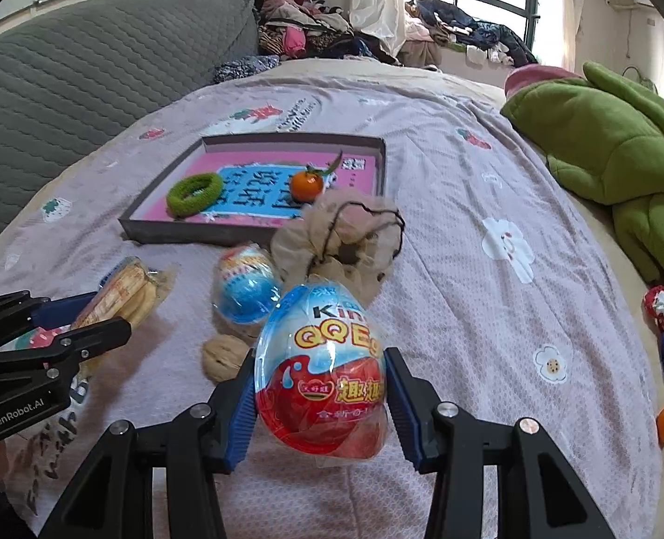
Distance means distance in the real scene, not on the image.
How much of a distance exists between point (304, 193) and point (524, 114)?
0.617 metres

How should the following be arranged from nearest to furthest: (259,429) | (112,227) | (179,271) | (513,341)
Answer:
(259,429)
(513,341)
(179,271)
(112,227)

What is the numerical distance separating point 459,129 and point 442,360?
49.2cm

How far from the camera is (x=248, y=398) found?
8.9 centimetres

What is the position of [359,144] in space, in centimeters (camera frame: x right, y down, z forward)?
(4.1, -18.4, 39.3)

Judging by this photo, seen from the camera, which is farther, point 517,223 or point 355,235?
point 517,223

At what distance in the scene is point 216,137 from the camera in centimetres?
41.4

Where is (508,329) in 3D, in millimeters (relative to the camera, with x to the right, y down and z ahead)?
(144, 47, 198)

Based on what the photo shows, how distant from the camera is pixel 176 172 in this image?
367 mm

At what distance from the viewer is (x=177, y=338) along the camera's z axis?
0.193m

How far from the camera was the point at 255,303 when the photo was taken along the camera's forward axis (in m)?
0.177

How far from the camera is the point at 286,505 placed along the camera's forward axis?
119 mm

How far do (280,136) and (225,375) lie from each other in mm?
365

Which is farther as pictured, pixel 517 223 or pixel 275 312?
pixel 517 223

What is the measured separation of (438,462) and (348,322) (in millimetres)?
58

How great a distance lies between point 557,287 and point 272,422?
292mm

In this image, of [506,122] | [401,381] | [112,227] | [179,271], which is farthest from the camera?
[506,122]

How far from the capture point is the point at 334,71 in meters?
1.010

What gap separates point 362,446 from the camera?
94mm

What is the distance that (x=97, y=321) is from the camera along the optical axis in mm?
132

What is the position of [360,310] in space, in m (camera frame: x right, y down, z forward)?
(0.011, 0.016, 0.113)

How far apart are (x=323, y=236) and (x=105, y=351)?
15.7 cm

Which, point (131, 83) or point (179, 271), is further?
point (131, 83)
